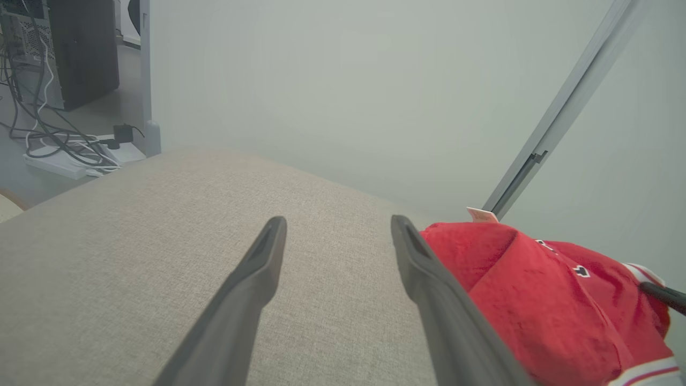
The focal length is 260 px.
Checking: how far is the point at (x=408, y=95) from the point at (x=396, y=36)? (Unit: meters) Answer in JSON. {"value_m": 0.127}
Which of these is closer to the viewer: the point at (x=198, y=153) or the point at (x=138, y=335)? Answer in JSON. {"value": "point at (x=138, y=335)"}
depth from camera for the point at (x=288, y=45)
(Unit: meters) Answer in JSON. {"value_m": 0.600}
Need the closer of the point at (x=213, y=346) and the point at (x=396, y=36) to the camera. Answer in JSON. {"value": "point at (x=213, y=346)"}
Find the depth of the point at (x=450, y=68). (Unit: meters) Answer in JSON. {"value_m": 0.582}
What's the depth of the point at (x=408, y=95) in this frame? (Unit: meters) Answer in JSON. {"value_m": 0.620}
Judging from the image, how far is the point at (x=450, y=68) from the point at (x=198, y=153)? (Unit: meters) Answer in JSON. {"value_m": 0.548}
